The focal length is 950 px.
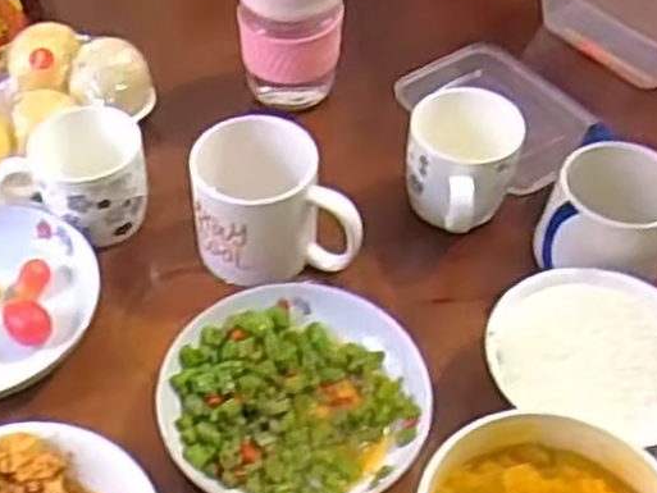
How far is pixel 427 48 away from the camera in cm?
97.3

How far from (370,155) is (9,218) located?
0.31 metres

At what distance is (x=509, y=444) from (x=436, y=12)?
55.5 centimetres

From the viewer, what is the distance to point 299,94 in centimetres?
87.0

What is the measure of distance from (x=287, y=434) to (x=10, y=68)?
0.42m

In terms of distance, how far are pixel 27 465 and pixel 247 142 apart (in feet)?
0.91

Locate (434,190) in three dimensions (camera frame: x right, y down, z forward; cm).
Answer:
(7.8, -4.1, 73.2)

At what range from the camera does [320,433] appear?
2.034 ft

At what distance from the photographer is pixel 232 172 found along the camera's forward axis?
2.279 ft

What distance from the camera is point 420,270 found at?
767 mm

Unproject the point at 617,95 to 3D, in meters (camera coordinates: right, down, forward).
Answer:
(0.272, -0.142, 0.944)

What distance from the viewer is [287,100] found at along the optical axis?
0.87 meters

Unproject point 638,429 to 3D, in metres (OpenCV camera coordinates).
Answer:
(0.190, 0.114, 0.598)

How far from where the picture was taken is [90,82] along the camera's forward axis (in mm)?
806

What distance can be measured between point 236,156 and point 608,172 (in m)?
0.28

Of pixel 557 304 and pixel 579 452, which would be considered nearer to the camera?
pixel 579 452

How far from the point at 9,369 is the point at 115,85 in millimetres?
267

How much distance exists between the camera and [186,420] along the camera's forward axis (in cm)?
61.3

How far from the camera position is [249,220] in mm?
678
